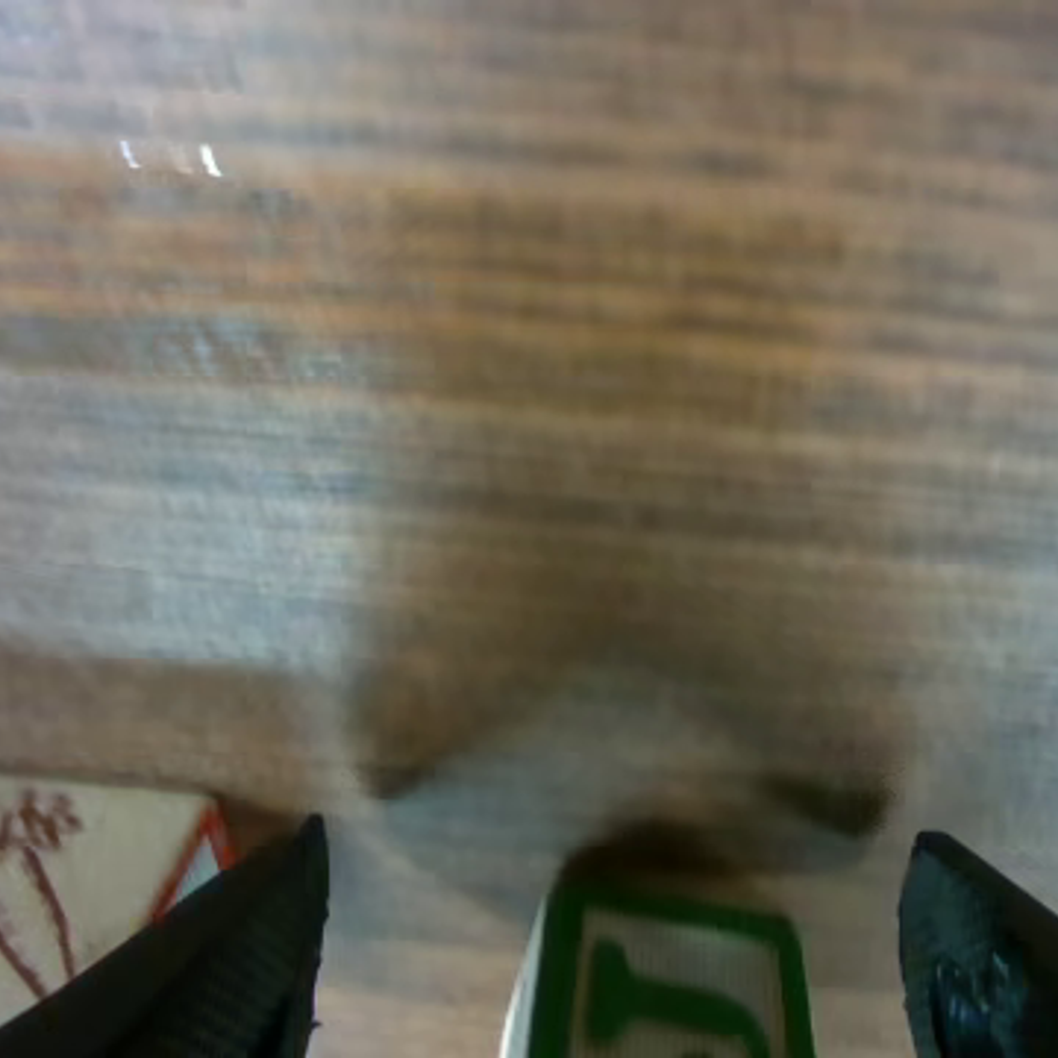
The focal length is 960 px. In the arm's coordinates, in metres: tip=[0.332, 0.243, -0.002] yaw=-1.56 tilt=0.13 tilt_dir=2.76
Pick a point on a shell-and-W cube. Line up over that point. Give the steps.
Shell-and-W cube: pixel (665, 980)
Spot straight below the gripper: (617, 813)
Gap right in the picture ≈ 0.006 m
Gap up in the picture ≈ -0.012 m
Picture right, in the arm's axes = (cos(yaw), sin(yaw)) = (cos(-1.56), sin(-1.56)) = (0.011, -1.000)
Picture up, in the arm's axes = (-sin(yaw), cos(yaw)) = (1.000, 0.011)
Move = gap right × picture right + gap up × picture up = 0.006 × (0.011, -1.000) + (-0.012) × (1.000, 0.011) = (-0.012, -0.006) m
New position = tip + move = (0.332, 0.243) + (-0.012, -0.006) = (0.320, 0.237) m
Length of the move = √((-0.012)² + (-0.006)²) = 0.013 m
Already lined up (within 0.02 m)? 0.013 < 0.02, so yes
